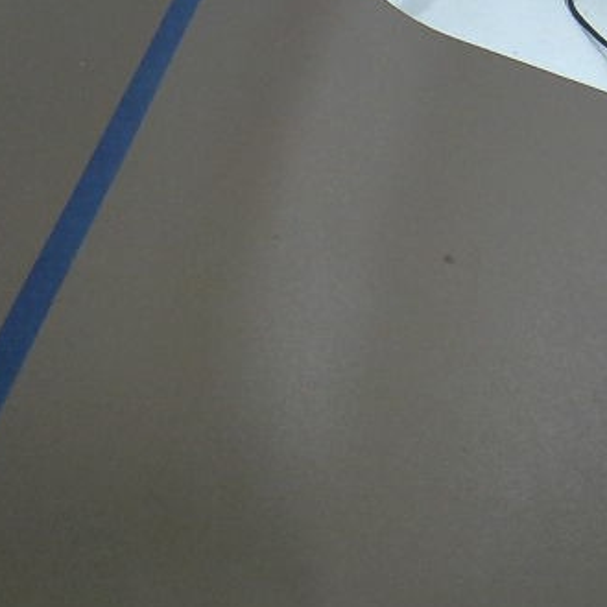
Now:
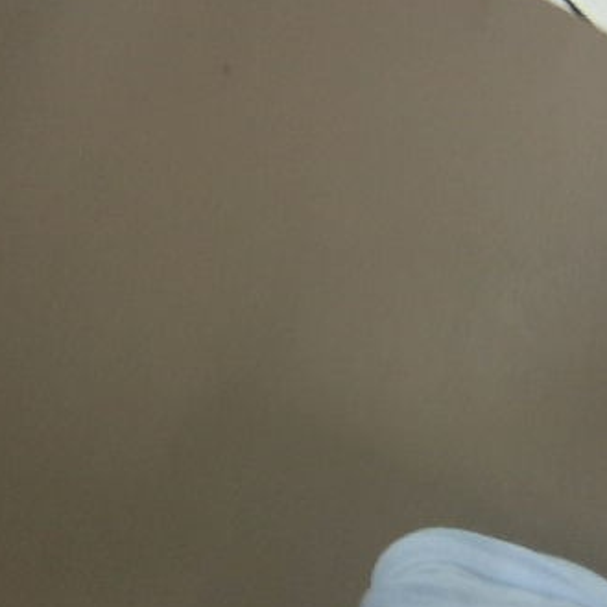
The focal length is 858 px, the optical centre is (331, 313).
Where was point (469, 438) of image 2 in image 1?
out of view
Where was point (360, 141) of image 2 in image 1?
[584, 308]
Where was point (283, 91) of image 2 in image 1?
[503, 270]
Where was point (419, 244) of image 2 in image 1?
out of view
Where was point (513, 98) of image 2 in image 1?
out of view
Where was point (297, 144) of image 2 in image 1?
[531, 323]
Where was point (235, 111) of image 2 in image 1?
[468, 300]
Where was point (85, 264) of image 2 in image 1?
[383, 485]
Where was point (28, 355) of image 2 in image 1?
[359, 590]
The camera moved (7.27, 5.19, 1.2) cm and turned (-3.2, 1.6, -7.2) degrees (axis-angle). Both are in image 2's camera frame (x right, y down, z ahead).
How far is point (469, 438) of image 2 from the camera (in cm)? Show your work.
Same point in image 1: out of view, so can't triangulate
Depth by eye: about 25.8 cm
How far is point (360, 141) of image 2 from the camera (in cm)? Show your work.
Same point in image 1: (584, 308)
Lens distortion: small
With the camera's turn undone = (584, 308) rotated by (3.2, -1.6, 7.2) degrees = (560, 290)
Disparity in x = 560 - 360 = 200 px
Pixels from centre = 560 - 331 = 229 px
Depth = (focal length * move right - pixels from centre * move ahead) / disparity = (858 * 7.27 - 229 * 1.2) / 200 = (6237.66 - 274.8) / 200 = 5962.86 / 200 = 29.8 cm
